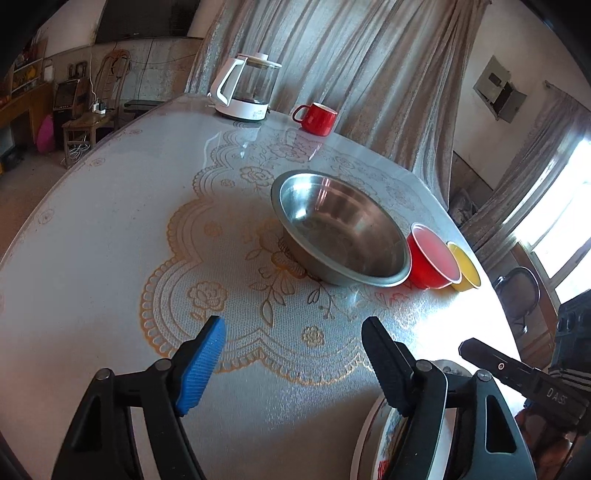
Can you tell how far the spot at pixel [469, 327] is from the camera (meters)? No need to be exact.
0.30 meters
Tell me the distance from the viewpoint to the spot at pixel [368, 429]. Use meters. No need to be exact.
0.12 meters
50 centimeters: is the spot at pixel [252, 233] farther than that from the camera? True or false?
false
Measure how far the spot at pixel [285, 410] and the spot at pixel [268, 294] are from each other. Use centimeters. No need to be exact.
10 centimeters
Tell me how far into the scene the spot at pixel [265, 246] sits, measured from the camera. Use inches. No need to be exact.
9 inches
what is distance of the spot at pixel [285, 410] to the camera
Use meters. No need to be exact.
0.14 meters
